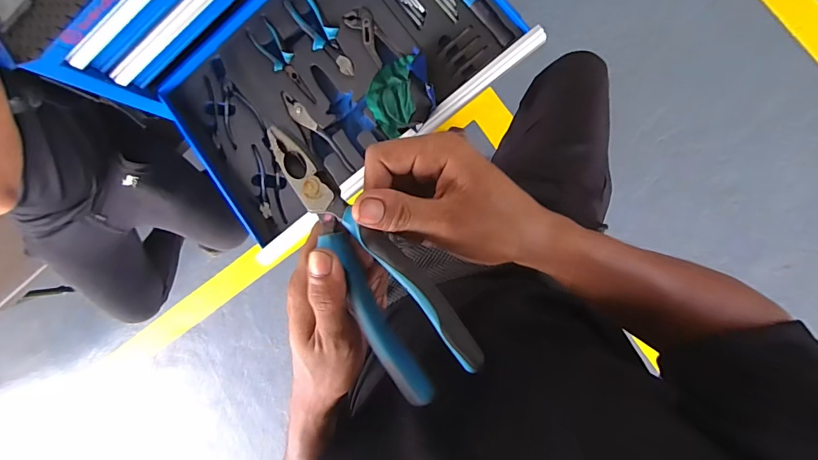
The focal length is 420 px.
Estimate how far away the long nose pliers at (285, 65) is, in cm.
77.8
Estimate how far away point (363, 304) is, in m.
0.261
